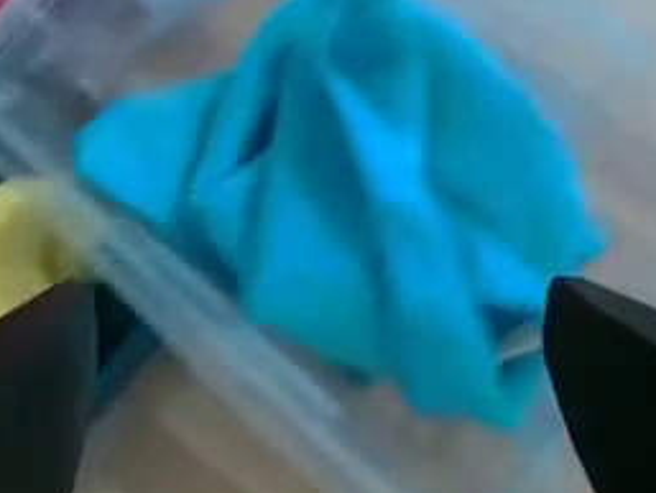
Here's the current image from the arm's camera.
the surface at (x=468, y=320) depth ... 28.7 cm
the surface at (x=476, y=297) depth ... 29.3 cm
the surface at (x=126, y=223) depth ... 30.6 cm
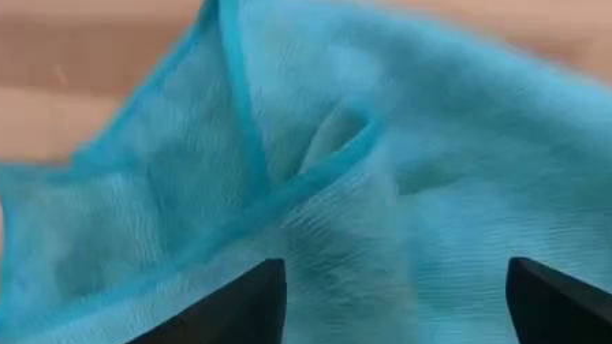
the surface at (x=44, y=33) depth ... 18.1 cm
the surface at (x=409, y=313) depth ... 14.3 cm
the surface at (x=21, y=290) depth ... 18.2 cm
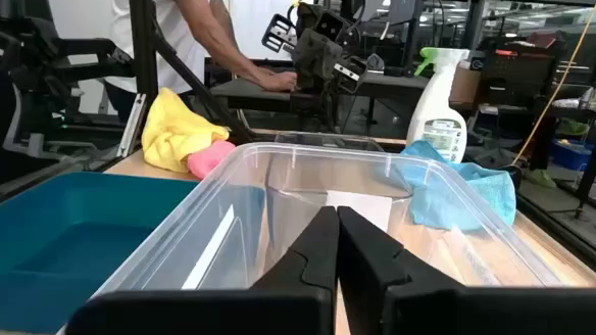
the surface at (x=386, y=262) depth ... 6.8 cm
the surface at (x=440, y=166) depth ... 27.7 cm
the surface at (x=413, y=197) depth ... 28.6 cm
